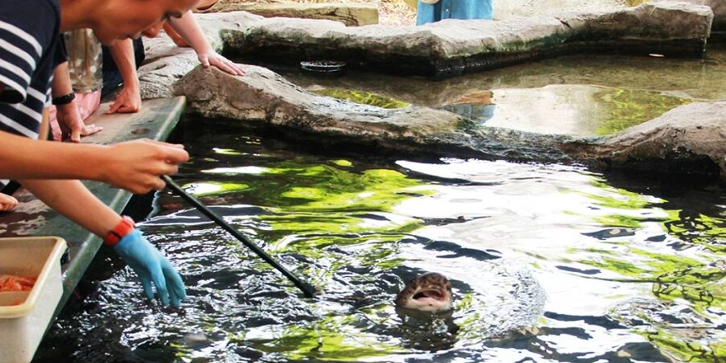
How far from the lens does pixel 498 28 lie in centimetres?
784

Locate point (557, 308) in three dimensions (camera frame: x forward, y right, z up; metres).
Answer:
(3.20, 0.69, -0.46)

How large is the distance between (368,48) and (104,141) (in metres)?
3.38

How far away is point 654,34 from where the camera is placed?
8.46 meters

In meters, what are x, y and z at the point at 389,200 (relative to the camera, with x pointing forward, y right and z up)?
(4.33, 0.13, -0.09)

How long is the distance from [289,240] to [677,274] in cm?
156

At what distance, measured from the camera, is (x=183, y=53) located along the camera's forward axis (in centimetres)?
613

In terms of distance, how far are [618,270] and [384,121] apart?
1.85 metres

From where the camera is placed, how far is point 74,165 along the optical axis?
1.79 meters

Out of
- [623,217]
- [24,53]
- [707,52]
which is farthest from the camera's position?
[707,52]

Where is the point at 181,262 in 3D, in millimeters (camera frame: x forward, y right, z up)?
(3440, -717, -319)

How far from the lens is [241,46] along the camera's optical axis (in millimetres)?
7490

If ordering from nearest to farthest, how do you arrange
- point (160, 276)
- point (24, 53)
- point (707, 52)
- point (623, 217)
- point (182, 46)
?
point (24, 53), point (160, 276), point (623, 217), point (182, 46), point (707, 52)

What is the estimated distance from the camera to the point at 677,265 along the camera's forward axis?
11.8 ft

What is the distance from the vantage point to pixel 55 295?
7.90 ft

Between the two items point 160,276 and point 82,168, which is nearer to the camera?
point 82,168

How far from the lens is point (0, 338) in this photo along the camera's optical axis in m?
2.12

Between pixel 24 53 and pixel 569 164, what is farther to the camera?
pixel 569 164

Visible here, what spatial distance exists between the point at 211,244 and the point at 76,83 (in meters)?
1.41

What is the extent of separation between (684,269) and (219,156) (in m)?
2.52

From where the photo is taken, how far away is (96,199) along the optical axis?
2454 millimetres

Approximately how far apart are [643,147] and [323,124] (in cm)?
175

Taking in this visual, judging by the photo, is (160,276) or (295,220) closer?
(160,276)
